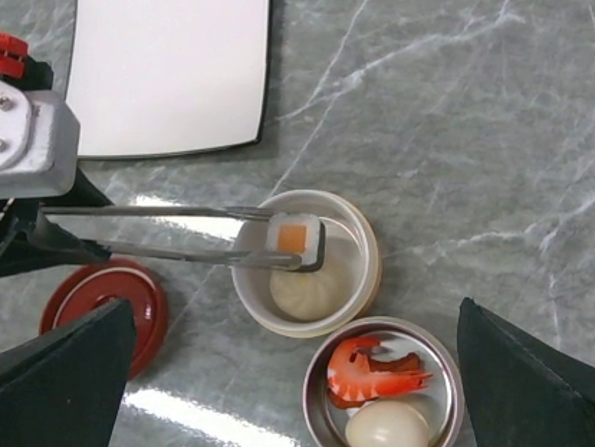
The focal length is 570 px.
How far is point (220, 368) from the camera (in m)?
0.49
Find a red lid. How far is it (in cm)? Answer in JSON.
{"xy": [95, 283], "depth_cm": 51.8}
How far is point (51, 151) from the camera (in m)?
0.23
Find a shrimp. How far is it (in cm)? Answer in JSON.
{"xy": [357, 377], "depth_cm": 41.2}
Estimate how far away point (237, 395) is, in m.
0.48
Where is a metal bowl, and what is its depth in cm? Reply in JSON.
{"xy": [440, 404], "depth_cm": 42.3}
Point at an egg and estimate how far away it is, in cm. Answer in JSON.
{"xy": [390, 434], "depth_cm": 40.0}
